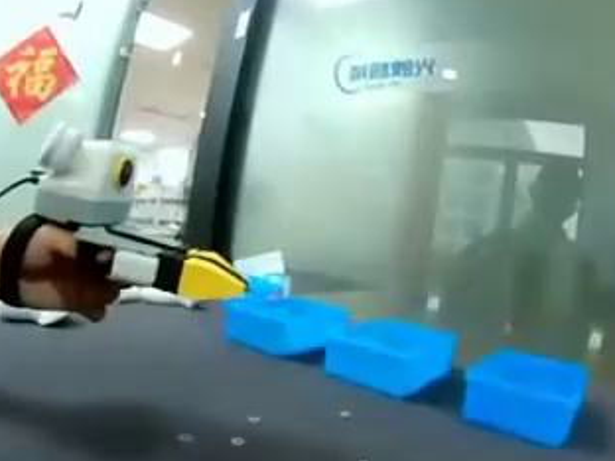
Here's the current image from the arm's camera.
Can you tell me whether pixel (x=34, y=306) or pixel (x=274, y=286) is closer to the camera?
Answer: Pixel (x=34, y=306).
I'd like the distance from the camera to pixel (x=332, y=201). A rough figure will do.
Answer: 887 mm.
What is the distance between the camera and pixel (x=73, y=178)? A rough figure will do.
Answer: 280 mm.
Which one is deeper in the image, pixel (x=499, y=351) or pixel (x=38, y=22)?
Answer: Pixel (x=38, y=22).
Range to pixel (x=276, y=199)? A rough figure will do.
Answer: 993 mm.
